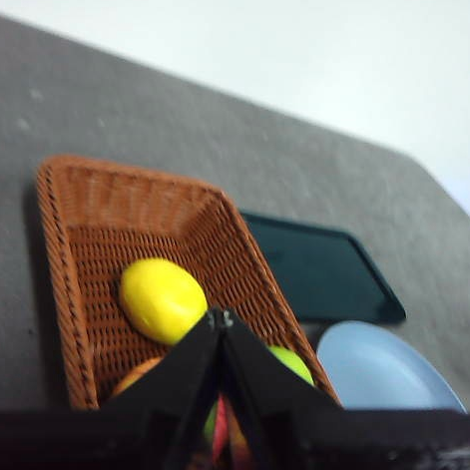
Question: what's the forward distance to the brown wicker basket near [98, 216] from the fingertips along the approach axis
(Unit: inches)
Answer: Estimated 11.4in.

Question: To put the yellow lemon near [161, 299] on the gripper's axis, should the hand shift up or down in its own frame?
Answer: For pointing at the yellow lemon near [161, 299], the required vertical shift in the gripper frame is down.

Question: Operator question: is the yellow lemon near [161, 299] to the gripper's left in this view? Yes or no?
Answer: Yes.

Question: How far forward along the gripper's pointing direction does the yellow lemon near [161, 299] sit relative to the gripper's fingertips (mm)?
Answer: Estimated 187mm.

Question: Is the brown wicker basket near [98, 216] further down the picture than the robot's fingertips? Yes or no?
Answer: No.

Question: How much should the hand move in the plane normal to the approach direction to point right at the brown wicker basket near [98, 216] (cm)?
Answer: It's 11.3cm left and 6.2cm down in the gripper's frame.

